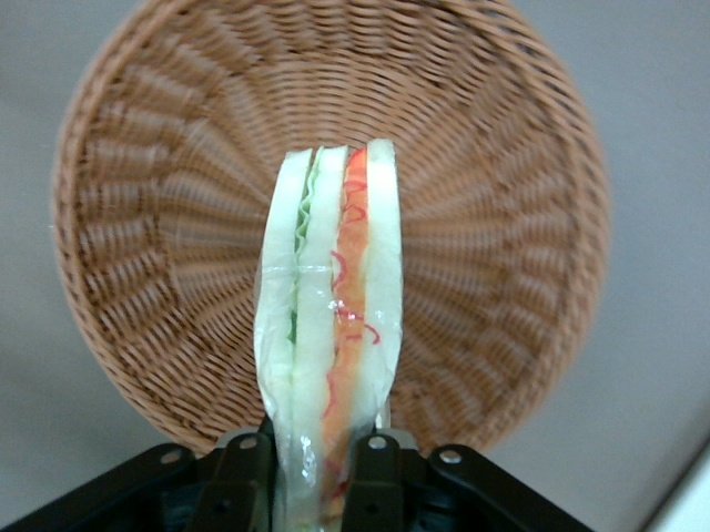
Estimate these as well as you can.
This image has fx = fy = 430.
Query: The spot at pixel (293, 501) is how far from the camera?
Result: Approximately 4.8 inches.
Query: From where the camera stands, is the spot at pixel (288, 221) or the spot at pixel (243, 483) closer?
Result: The spot at pixel (243, 483).
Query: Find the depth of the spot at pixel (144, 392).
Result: Approximately 10.0 inches.
